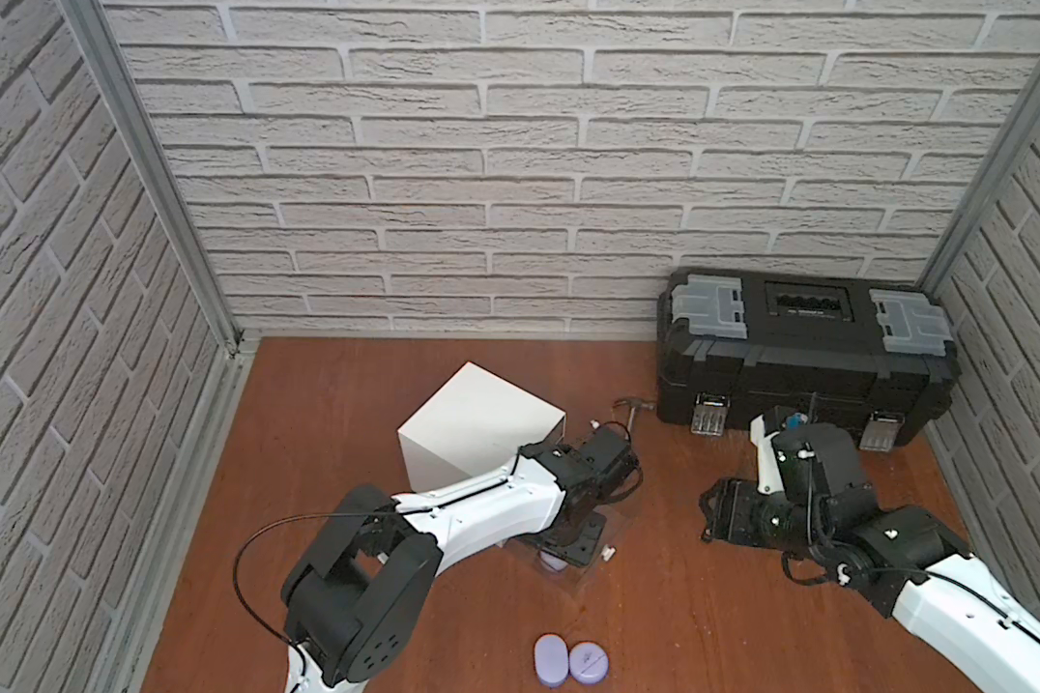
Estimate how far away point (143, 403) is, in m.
0.999
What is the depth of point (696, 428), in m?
1.069
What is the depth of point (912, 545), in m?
0.544
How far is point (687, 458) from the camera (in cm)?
107.2
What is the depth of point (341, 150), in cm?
99.8
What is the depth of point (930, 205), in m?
1.052
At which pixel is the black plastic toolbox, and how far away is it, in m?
(743, 349), 0.981 m
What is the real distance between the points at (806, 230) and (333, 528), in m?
0.897
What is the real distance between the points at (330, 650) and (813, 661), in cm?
63.6
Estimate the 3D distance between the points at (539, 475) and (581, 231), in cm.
55.8
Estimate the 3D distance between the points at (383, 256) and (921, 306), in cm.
82.7
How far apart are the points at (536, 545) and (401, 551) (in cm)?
35.4
